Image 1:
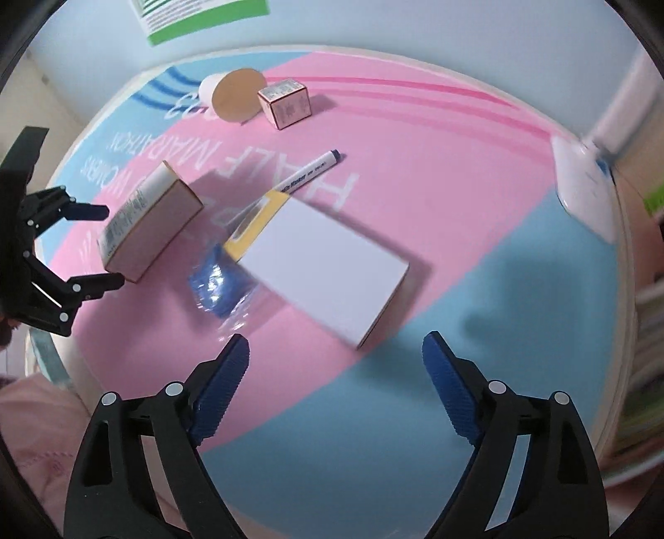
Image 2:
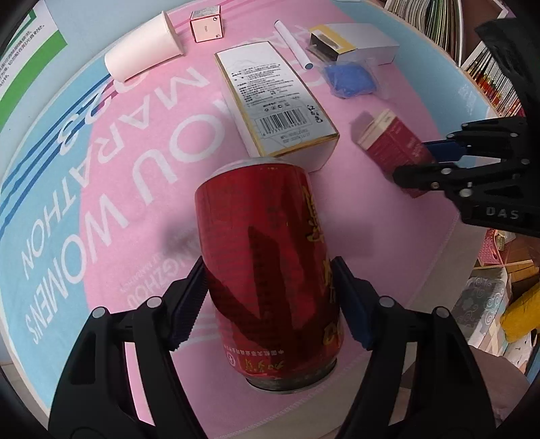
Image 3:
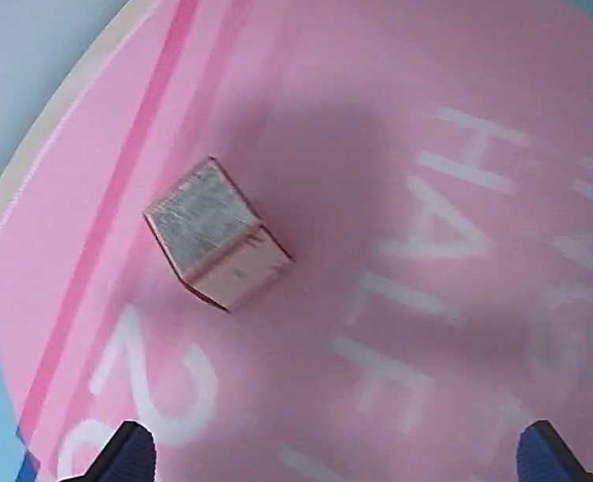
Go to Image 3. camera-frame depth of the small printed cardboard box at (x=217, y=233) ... 18.6cm
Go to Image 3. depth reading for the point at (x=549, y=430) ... 9.3cm
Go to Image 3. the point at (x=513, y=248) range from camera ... 19.1cm
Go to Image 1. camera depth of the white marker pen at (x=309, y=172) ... 21.7cm
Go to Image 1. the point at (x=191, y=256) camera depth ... 20.8cm
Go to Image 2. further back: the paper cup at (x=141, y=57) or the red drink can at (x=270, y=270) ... the paper cup
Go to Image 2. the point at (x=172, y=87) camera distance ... 17.7cm
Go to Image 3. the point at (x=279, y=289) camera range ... 21.4cm
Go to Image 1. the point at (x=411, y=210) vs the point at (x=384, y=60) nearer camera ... the point at (x=411, y=210)
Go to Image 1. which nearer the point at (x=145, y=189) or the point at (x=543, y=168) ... the point at (x=145, y=189)
